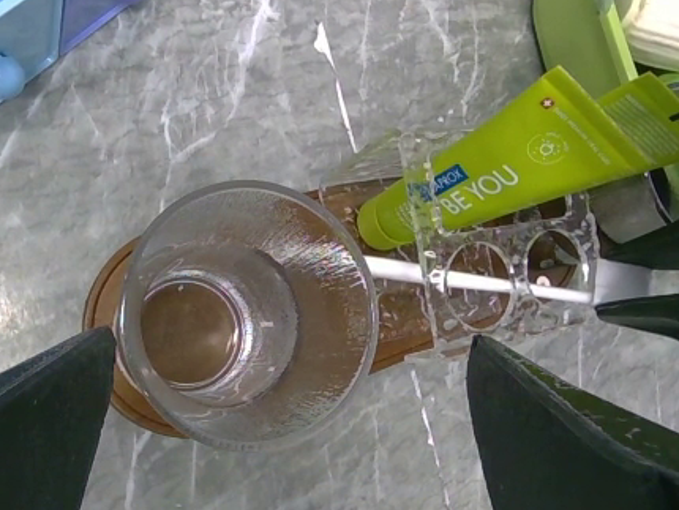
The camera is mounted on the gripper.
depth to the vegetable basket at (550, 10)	42.9 cm
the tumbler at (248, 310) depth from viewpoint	25.2 cm
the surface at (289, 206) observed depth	20.1 cm
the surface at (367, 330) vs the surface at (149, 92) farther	The surface at (149, 92)
